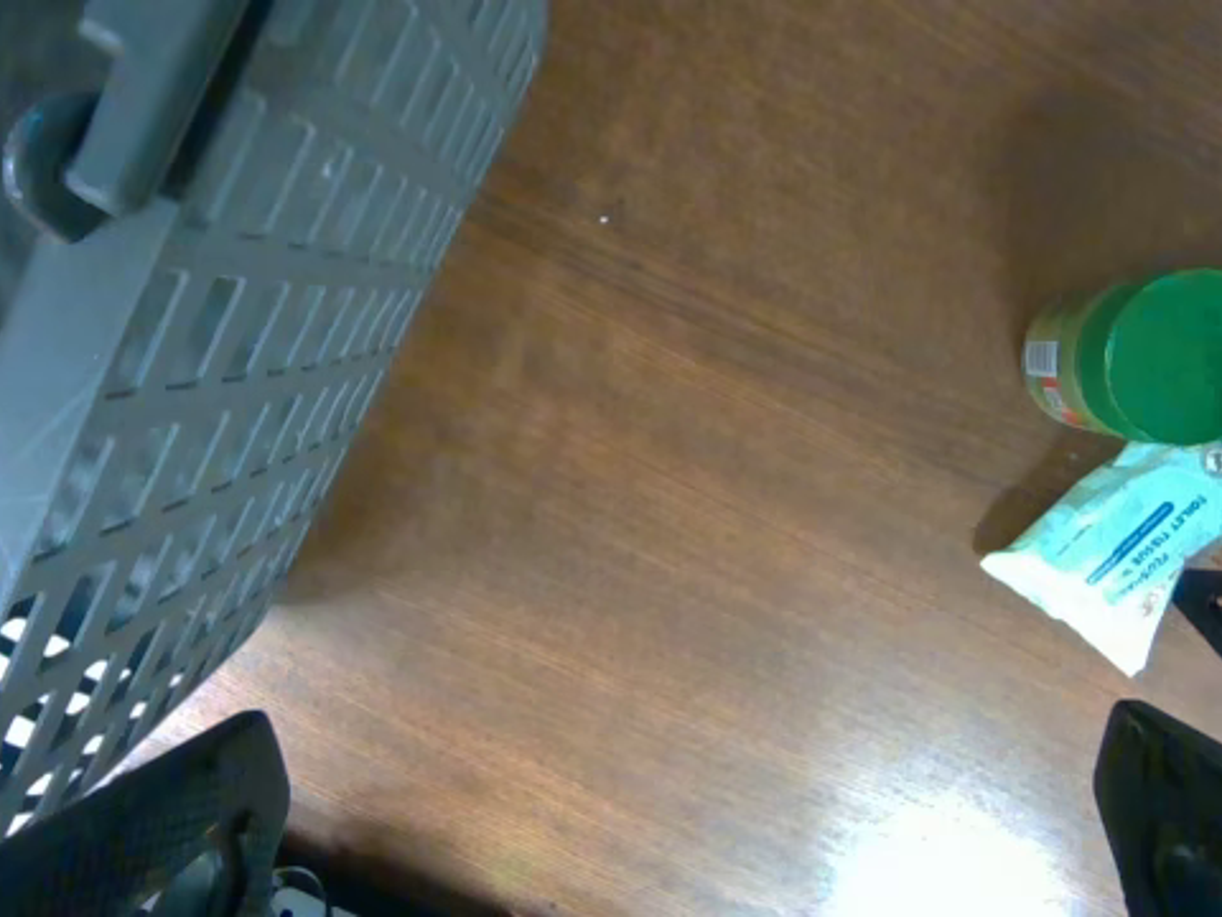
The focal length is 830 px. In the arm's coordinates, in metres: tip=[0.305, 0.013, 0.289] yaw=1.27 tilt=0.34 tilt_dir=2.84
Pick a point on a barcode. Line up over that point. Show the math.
Barcode: at (1042, 347)
Spot straight below the gripper: (696, 461)
Offset right in the picture ≈ 0.150 m
Offset up in the picture ≈ 0.055 m
Picture right, in the arm's axes = (cos(yaw), sin(yaw)) = (cos(1.27), sin(1.27)) = (0.296, 0.955)
Picture up, in the arm's axes = (-sin(yaw), cos(yaw)) = (-0.955, 0.296)
Move = offset right · picture right + offset up · picture up = 0.150 · (0.296, 0.955) + 0.055 · (-0.955, 0.296) = (-0.008, 0.160) m
Goal = tip + move = (0.305, 0.013) + (-0.008, 0.160) = (0.297, 0.173) m
Length of the move = √((-0.008)² + 0.160²) = 0.160 m
Lined up before moving (within 0.02 m)? 0.160 ≥ 0.02, so no
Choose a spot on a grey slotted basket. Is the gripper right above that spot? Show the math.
Grey slotted basket: at (204, 327)
Spot straight below the gripper: (696, 461)
Offset right in the picture ≈ -0.109 m
Offset up in the picture ≈ 0.052 m
Picture right, in the arm's axes = (cos(yaw), sin(yaw)) = (cos(1.27), sin(1.27)) = (0.296, 0.955)
Picture up, in the arm's axes = (-sin(yaw), cos(yaw)) = (-0.955, 0.296)
Move = offset right · picture right + offset up · picture up = -0.109 · (0.296, 0.955) + 0.052 · (-0.955, 0.296) = (-0.082, -0.089) m
Goal = tip + move = (0.305, 0.013) + (-0.082, -0.089) = (0.223, -0.076) m
Length of the move = √((-0.082)² + (-0.089)²) = 0.121 m
Lined up (within 0.02 m)? 0.121 ≥ 0.02, so no
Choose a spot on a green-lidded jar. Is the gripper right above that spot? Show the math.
Green-lidded jar: at (1149, 357)
Spot straight below the gripper: (696, 461)
Offset right in the picture ≈ 0.168 m
Offset up in the picture ≈ 0.050 m
Picture right, in the arm's axes = (cos(yaw), sin(yaw)) = (cos(1.27), sin(1.27)) = (0.296, 0.955)
Picture up, in the arm's axes = (-sin(yaw), cos(yaw)) = (-0.955, 0.296)
Move = offset right · picture right + offset up · picture up = 0.168 · (0.296, 0.955) + 0.050 · (-0.955, 0.296) = (0.002, 0.175) m
Goal = tip + move = (0.305, 0.013) + (0.002, 0.175) = (0.307, 0.188) m
Length of the move = √(0.002² + 0.175²) = 0.175 m
Lined up (within 0.02 m)? 0.175 ≥ 0.02, so no
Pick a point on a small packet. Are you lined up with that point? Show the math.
Small packet: at (1172, 497)
Spot straight below the gripper: (696, 461)
Offset right in the picture ≈ 0.205 m
Offset up in the picture ≈ -0.009 m
Picture right, in the arm's axes = (cos(yaw), sin(yaw)) = (cos(1.27), sin(1.27)) = (0.296, 0.955)
Picture up, in the arm's axes = (-sin(yaw), cos(yaw)) = (-0.955, 0.296)
Move = offset right · picture right + offset up · picture up = 0.205 · (0.296, 0.955) + (-0.009) · (-0.955, 0.296) = (0.069, 0.193) m
Goal = tip + move = (0.305, 0.013) + (0.069, 0.193) = (0.374, 0.206) m
Length of the move = √(0.069² + 0.193²) = 0.205 m
Lined up (within 0.02 m)? 0.205 ≥ 0.02, so no
